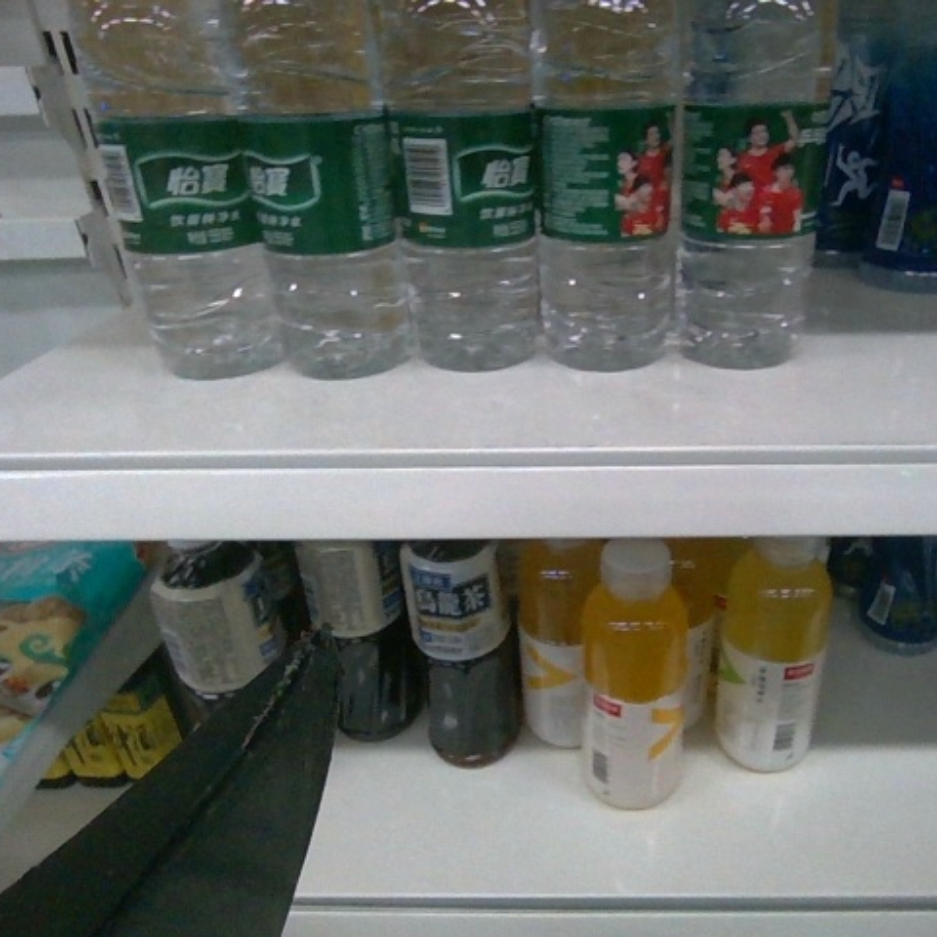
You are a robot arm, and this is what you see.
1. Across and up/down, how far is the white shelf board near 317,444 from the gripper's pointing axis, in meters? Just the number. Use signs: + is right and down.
-0.117, 0.077
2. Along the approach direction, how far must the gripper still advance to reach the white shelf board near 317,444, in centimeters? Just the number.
21.0
